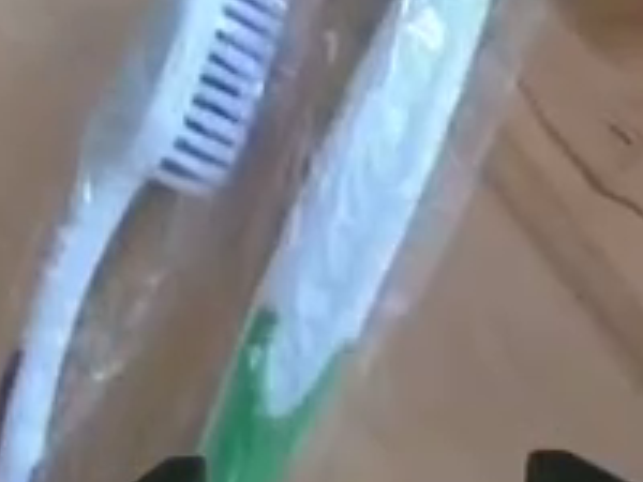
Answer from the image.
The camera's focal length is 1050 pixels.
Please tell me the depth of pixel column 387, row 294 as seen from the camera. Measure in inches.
approximately 5.2 in
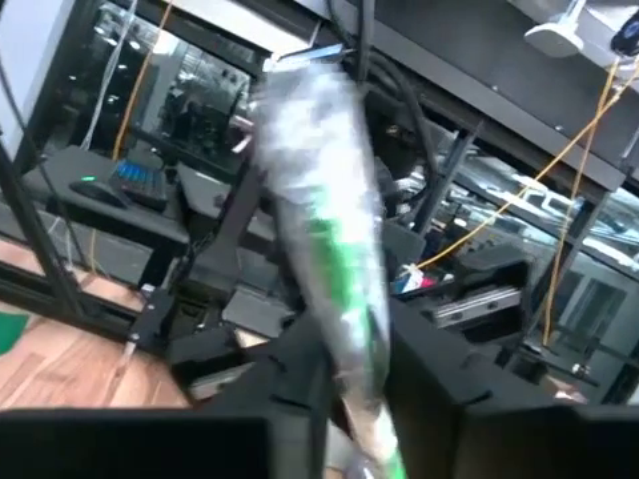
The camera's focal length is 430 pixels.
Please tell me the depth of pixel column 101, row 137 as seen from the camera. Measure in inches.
approximately 129.8 in
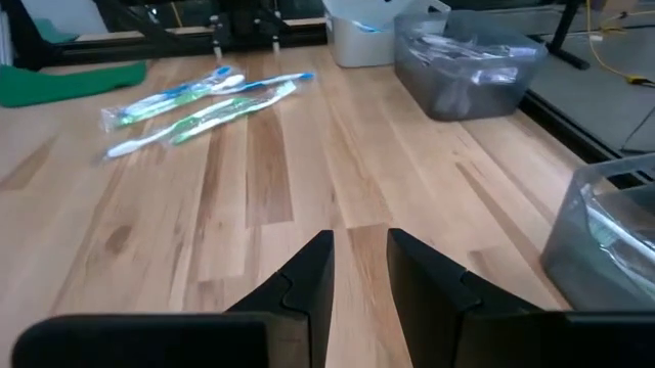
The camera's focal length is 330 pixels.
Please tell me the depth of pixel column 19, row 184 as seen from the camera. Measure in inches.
approximately 13.5 in
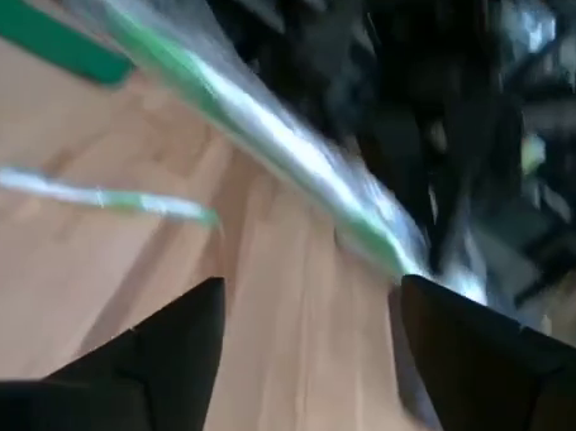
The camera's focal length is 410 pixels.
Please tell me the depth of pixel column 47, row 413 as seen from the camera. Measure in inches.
approximately 1.4 in
